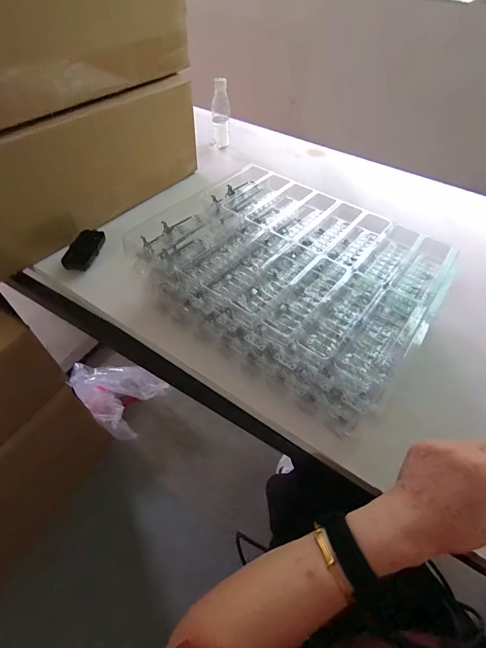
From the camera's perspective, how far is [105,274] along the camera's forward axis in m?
0.612

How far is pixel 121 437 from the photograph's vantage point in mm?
1091

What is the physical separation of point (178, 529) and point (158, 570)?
0.121 metres

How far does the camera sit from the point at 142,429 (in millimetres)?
1140

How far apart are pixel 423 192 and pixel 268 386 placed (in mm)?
803

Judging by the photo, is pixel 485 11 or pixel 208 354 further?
pixel 485 11

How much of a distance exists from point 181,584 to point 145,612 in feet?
0.406

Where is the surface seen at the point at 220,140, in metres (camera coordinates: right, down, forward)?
(-0.070, -0.560, 0.968)

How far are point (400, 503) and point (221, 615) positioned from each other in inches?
7.25

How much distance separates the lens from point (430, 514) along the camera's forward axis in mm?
272

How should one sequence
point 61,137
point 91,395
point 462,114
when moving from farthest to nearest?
point 462,114 → point 91,395 → point 61,137

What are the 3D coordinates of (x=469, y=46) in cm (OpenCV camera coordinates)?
(85.8, -105.2, 120.0)

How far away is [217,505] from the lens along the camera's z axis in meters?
1.137

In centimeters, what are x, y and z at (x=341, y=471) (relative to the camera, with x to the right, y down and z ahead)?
(13.4, 19.9, 42.8)

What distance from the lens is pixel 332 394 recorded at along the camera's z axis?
1.360 feet

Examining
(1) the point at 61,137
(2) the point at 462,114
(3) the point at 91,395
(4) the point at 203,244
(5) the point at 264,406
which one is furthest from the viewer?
(2) the point at 462,114

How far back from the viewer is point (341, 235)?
54.8 cm

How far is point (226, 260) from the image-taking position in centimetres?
50.0

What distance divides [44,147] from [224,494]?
115.7 centimetres

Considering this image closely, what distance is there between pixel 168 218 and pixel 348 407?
41.6cm

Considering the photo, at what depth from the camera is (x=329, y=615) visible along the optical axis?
0.861 ft

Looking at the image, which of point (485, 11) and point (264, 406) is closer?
point (264, 406)
